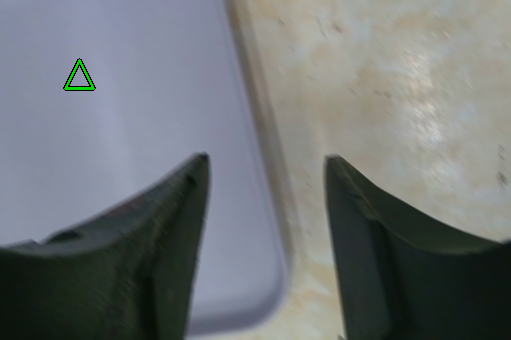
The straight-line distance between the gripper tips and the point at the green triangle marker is 14.0 centimeters.
